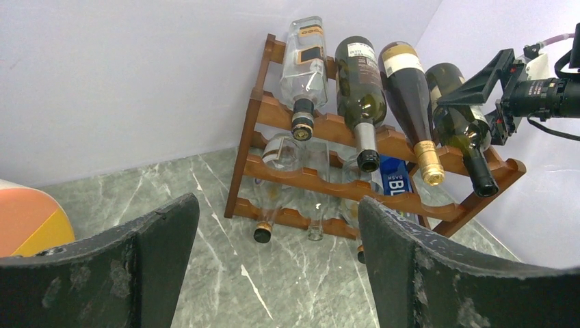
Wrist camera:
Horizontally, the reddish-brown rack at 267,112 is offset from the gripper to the left.
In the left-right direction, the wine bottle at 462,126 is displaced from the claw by 275 mm to the right.
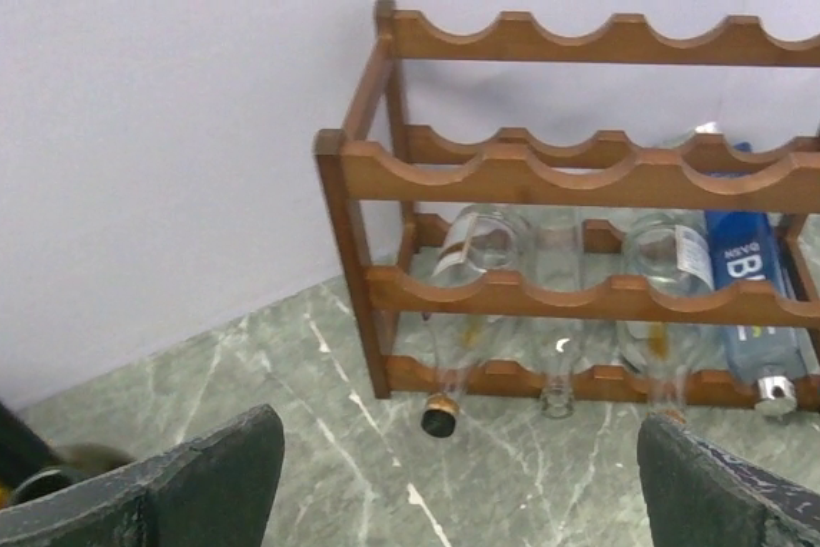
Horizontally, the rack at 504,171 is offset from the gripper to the right.
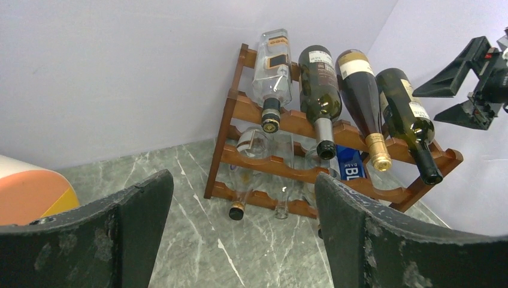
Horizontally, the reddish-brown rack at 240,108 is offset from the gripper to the left.
